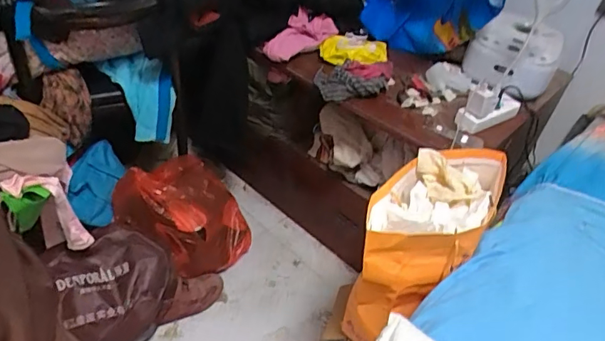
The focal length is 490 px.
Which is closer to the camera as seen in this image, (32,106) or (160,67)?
(32,106)

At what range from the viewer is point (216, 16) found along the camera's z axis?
1121 millimetres

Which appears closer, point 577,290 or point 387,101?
point 577,290

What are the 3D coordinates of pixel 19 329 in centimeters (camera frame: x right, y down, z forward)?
(-15.1, 8.5, 26.4)

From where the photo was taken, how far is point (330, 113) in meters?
1.300

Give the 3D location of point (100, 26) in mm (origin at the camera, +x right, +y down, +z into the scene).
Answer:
(-415, -297, 1016)

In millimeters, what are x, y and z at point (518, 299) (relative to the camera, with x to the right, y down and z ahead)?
(330, 197, 753)

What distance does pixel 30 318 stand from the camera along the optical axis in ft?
0.895

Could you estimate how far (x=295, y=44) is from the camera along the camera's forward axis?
117.3cm

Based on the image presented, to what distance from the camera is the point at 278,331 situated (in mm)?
1301

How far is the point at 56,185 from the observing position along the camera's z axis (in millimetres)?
990

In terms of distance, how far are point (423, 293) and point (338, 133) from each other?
57.7cm

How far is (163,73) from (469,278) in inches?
35.13

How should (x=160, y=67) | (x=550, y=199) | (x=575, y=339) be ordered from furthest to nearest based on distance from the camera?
(x=160, y=67) > (x=550, y=199) > (x=575, y=339)

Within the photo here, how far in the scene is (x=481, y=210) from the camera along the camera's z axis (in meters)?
0.839

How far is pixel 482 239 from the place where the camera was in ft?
2.733

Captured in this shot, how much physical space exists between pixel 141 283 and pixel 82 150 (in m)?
0.376

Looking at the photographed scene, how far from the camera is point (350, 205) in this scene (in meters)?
1.321

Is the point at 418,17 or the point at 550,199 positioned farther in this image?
the point at 418,17

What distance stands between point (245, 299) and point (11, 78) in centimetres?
79.4

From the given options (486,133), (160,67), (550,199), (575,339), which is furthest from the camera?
(160,67)

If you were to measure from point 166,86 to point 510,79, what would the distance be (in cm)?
83.0

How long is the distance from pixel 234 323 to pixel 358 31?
823 mm
